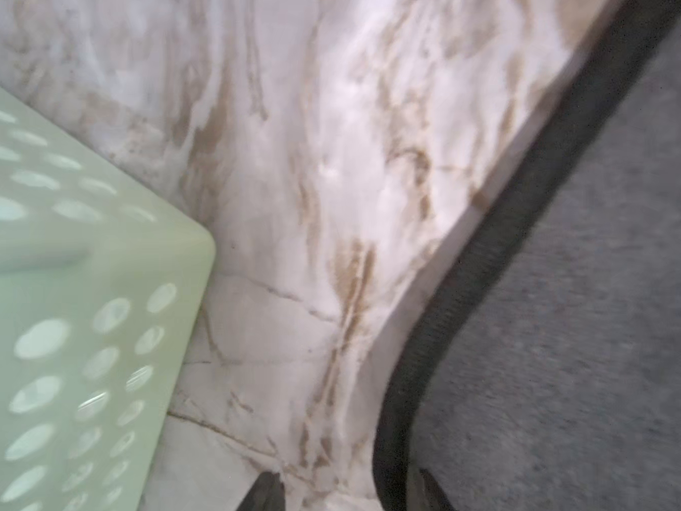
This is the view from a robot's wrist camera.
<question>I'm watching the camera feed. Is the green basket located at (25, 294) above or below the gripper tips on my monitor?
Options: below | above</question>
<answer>above</answer>
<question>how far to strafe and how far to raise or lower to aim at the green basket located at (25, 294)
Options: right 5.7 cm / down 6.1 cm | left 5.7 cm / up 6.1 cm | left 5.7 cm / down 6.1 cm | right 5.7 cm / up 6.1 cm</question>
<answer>left 5.7 cm / up 6.1 cm</answer>
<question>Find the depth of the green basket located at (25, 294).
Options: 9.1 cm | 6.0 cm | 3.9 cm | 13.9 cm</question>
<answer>6.0 cm</answer>
